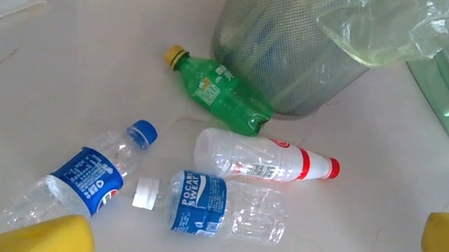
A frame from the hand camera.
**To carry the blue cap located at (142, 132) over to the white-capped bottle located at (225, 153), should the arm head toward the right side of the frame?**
yes

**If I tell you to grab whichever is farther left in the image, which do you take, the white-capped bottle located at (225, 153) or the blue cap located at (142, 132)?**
the blue cap

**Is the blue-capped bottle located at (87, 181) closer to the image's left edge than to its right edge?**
yes

